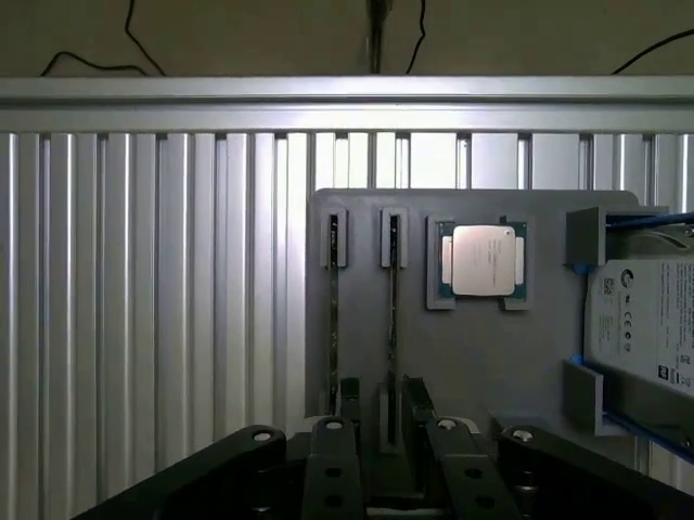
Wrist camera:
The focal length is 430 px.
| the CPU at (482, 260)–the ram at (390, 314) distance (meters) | 0.06 |
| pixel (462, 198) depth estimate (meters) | 0.27 |
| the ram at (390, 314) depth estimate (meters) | 0.27 |
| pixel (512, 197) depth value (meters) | 0.27 |
